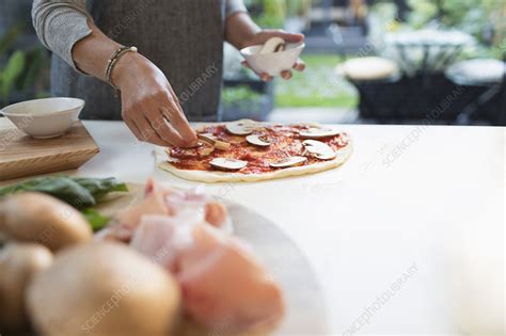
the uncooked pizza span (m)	0.30
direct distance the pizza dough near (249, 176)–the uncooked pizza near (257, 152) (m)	0.11
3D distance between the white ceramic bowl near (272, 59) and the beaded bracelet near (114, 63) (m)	0.26
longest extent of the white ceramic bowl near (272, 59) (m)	0.09
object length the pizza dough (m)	0.28
